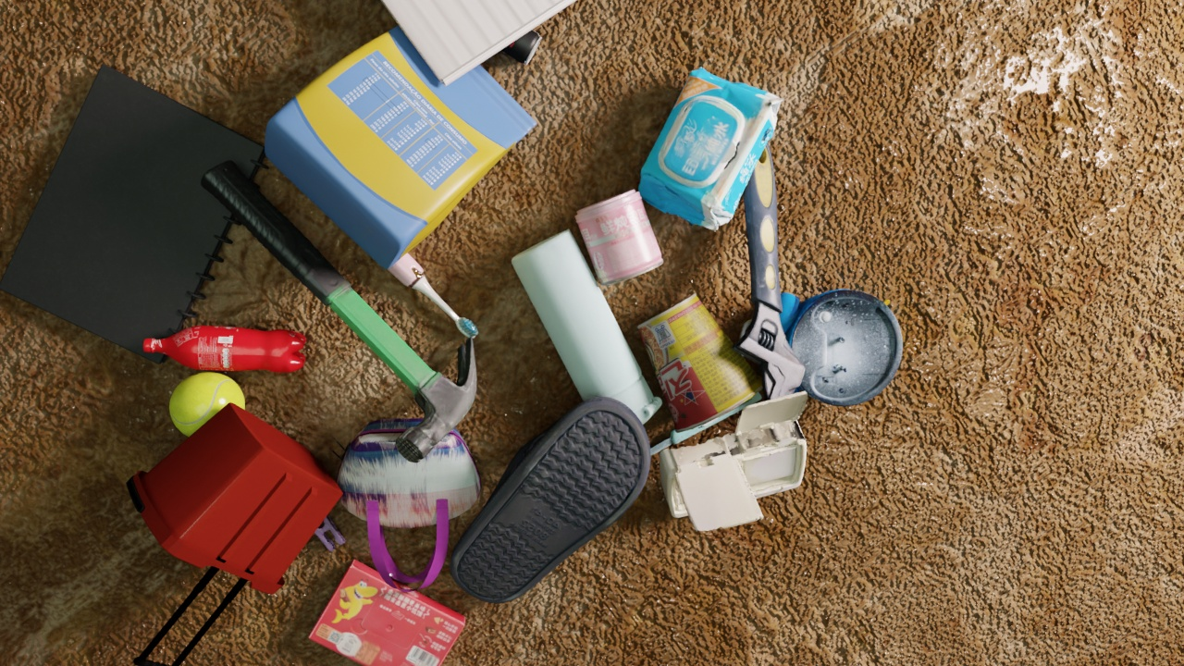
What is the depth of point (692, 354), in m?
0.79
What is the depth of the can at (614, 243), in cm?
82.1
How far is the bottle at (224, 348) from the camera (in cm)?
80.4
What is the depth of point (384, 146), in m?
0.73
